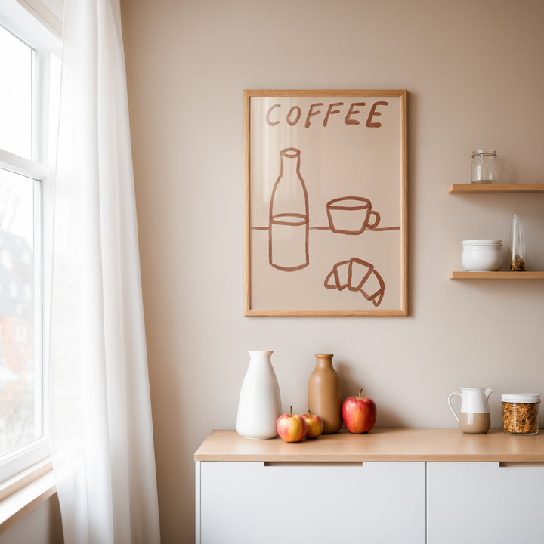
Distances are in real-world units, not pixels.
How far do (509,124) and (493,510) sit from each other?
1406 millimetres

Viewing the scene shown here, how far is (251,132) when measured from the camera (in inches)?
82.9

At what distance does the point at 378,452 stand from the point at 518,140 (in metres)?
1.31

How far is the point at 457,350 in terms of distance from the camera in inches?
82.3

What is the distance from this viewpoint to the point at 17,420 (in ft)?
5.41

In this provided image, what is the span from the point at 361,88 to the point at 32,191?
50.2 inches

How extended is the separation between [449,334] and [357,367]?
1.25 feet

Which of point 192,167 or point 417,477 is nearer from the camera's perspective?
point 417,477

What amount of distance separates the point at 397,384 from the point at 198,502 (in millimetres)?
869

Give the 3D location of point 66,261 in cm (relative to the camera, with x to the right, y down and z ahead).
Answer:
(-60, -3, 156)

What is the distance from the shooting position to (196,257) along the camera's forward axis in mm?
2119

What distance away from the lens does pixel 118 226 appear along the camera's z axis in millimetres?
1868

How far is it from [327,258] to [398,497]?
0.88m

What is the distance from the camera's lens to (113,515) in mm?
1703

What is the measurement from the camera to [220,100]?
2.12 meters

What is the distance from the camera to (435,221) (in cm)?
210

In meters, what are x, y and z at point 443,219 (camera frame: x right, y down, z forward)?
(0.67, -0.21, 2.10)

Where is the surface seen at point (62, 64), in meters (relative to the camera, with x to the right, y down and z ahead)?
(-0.61, -0.60, 1.56)

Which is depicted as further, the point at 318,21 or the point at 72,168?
the point at 318,21

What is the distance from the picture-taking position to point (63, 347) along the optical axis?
156 cm

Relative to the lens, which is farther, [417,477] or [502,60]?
[502,60]
